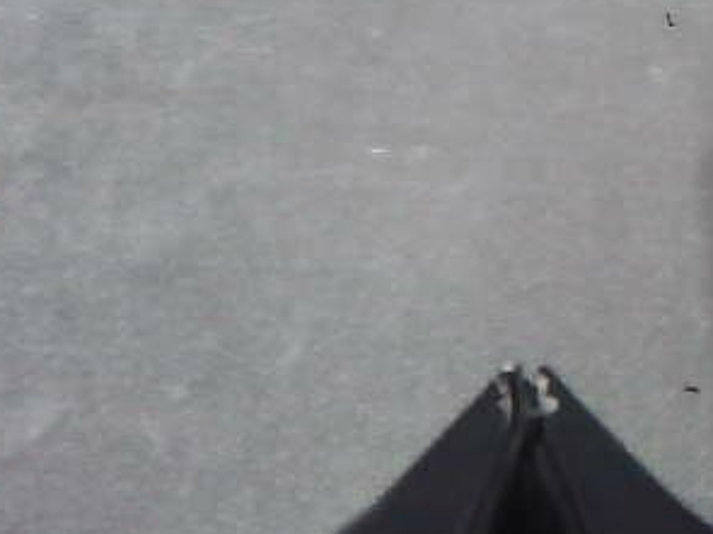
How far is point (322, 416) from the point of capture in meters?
0.303

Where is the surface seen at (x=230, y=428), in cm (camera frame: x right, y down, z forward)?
(-3.2, 4.2, 30.4)

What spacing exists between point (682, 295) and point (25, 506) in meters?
0.188

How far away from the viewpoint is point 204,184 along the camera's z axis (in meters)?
0.403

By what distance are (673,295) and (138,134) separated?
0.219 metres

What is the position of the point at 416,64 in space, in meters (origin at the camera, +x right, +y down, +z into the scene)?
(0.025, -0.087, 0.466)

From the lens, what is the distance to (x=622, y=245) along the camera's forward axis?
349mm

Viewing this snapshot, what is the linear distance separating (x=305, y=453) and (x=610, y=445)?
0.191 metres

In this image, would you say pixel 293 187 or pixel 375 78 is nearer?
pixel 293 187

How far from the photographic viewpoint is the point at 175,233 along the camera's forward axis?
0.381 m

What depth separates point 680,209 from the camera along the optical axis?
362mm

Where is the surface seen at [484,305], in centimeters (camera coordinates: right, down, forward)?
(3.9, 1.2, 33.3)

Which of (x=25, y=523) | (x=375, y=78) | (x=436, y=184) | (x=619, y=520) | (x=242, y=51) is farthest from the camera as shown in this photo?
(x=242, y=51)

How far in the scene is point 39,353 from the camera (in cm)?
33.8

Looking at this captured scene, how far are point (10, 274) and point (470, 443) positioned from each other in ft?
0.940

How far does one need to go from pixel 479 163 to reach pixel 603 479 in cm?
30.3

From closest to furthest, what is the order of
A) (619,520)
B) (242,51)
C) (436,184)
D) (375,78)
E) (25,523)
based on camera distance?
(619,520)
(25,523)
(436,184)
(375,78)
(242,51)

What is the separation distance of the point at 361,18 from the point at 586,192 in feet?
0.580

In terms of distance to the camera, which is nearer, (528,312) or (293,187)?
(528,312)

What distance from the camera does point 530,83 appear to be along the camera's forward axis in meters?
0.443

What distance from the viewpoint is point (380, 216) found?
37.6 cm

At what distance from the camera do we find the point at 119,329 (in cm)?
34.2

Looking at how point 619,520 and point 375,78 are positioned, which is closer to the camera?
point 619,520
